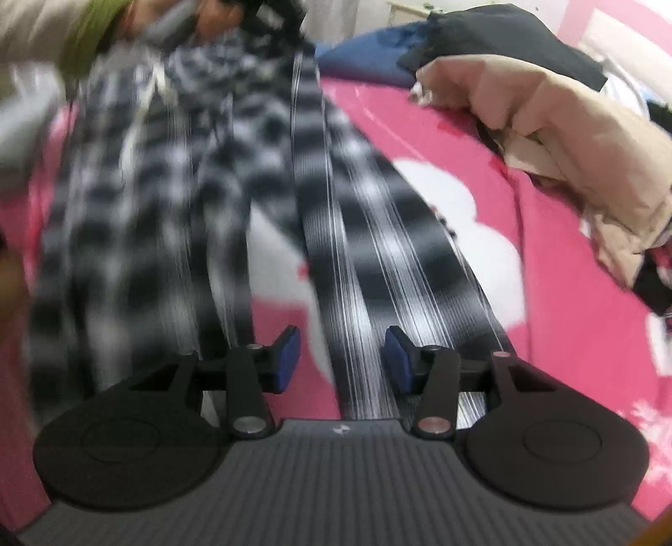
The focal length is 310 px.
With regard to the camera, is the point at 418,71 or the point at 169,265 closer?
the point at 169,265

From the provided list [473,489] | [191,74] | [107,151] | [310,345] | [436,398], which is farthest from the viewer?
[191,74]

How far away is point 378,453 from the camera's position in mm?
53

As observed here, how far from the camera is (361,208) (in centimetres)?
19.6

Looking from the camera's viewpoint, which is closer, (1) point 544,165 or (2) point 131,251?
(2) point 131,251

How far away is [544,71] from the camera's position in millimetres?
199

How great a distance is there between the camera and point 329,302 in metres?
0.148

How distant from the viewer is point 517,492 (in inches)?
1.51

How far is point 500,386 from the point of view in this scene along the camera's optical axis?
0.070 meters

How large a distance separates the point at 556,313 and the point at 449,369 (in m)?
0.137

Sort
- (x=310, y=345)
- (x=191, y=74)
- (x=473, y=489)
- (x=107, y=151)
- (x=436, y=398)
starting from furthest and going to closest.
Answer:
(x=191, y=74) → (x=107, y=151) → (x=310, y=345) → (x=436, y=398) → (x=473, y=489)

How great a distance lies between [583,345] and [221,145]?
30.8 centimetres

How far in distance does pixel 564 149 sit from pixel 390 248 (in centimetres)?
24.4

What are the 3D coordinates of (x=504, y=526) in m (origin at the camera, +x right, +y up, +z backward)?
(0.024, -0.037, -0.031)

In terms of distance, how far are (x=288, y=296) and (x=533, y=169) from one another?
28.6 cm

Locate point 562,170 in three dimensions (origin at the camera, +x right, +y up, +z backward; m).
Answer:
(0.235, 0.117, -0.260)

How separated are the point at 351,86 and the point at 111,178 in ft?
1.051

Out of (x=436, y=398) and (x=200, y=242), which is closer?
(x=436, y=398)

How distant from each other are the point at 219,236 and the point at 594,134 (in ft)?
1.076

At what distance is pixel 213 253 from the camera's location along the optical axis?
162mm

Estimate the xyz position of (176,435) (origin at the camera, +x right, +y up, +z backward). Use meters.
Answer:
(-0.034, -0.032, -0.052)

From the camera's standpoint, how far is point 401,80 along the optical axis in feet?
1.284

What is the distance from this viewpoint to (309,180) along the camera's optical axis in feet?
0.672
